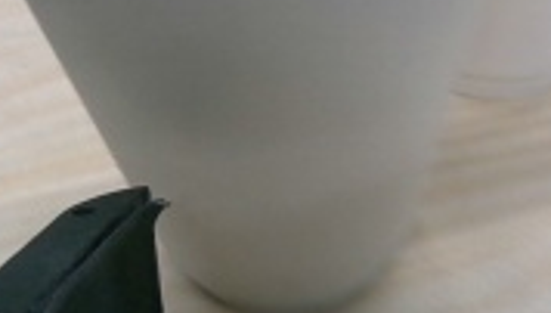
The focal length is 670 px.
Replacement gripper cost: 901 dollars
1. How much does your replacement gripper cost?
The replacement gripper costs 901 dollars.
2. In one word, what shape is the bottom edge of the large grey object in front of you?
Curved
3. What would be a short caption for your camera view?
Gripper beside a pale cup
4. Could you estimate how far the paper cup at [239, 48] is from the camera?
3 in
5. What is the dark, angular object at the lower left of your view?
It looks like a finger of my gripper.
